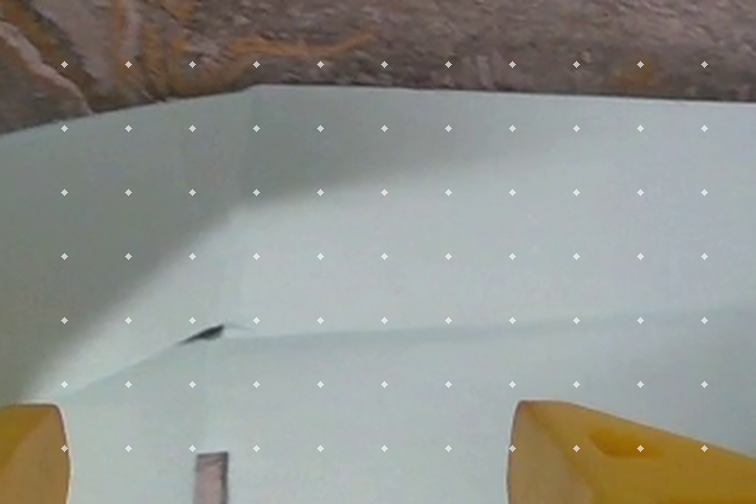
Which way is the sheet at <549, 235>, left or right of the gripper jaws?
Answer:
Right.
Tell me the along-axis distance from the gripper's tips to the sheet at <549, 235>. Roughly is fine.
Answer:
Approx. 5 cm.
